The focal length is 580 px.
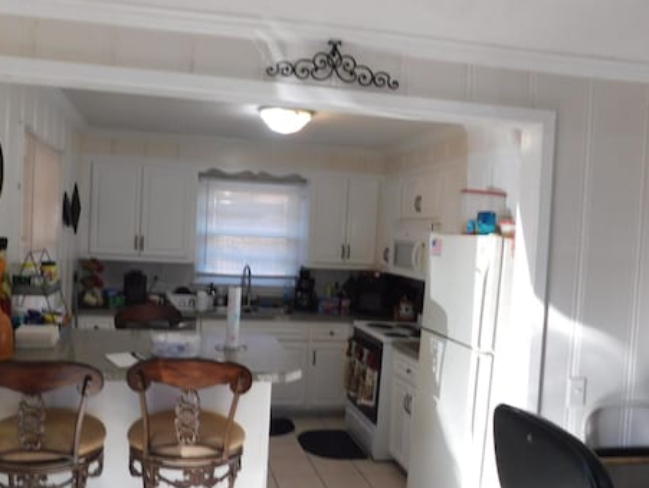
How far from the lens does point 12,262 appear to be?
2.66 metres

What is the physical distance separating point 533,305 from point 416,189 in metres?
2.05

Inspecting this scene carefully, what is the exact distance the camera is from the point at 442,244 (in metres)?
3.17

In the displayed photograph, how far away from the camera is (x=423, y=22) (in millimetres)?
2096

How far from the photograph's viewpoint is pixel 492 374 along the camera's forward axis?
2761 mm

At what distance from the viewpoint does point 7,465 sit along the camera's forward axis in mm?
1955

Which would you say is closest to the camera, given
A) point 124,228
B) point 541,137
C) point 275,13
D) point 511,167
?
point 275,13

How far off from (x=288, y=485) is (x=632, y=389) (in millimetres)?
2059

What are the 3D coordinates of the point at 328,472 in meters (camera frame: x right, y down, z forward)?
(0.02, 1.53, 3.86)

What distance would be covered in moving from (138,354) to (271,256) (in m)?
2.82

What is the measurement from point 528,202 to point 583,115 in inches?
16.4

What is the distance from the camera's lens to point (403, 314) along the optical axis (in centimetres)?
486

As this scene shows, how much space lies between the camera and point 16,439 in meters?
2.04

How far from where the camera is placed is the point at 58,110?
3.58 meters

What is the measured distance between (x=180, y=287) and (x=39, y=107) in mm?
2128

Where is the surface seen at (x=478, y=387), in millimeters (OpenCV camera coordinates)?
(723, 681, 2787)

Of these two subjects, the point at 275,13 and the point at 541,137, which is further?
the point at 541,137

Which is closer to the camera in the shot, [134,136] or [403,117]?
[403,117]

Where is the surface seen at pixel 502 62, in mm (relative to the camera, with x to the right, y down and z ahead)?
(707, -723, 2368)

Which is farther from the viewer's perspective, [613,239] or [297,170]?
[297,170]

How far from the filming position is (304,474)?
150 inches

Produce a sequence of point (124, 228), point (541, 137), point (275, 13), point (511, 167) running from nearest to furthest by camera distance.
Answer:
point (275, 13)
point (541, 137)
point (511, 167)
point (124, 228)

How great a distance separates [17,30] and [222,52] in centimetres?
71
